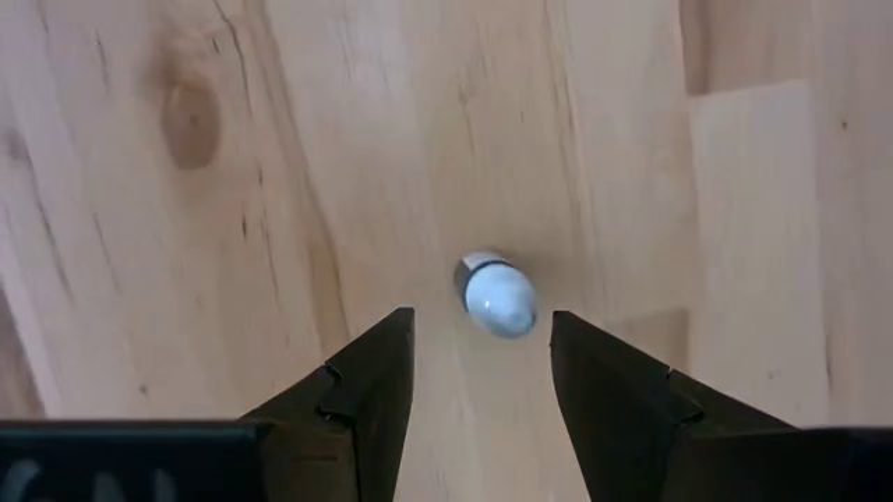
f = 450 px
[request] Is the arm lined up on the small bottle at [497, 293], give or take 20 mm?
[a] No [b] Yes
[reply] b
